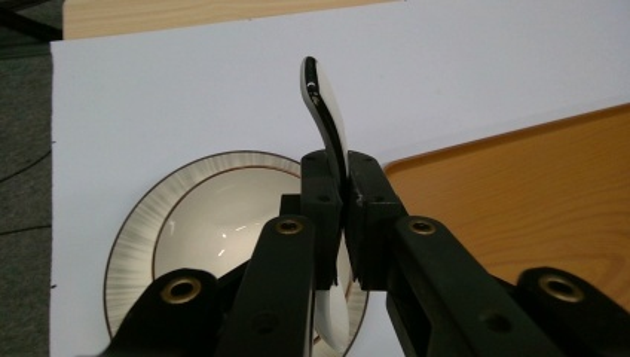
**am i right that the spot at (223, 45) is further from camera than the spot at (315, 78)**
Yes.

**Can you tell how far the spot at (592, 49) is from the camera?**
16.1 inches.

**Compute the depth of the spot at (599, 216) in camera coordinates.**
12.0 inches.

**Note to self: check how much farther the spot at (525, 240) is from the camera than the spot at (354, 258).**
7.7 inches.

**What is the distance between the spot at (318, 165) and the spot at (525, 240), measured point to point?**
10.3 inches.

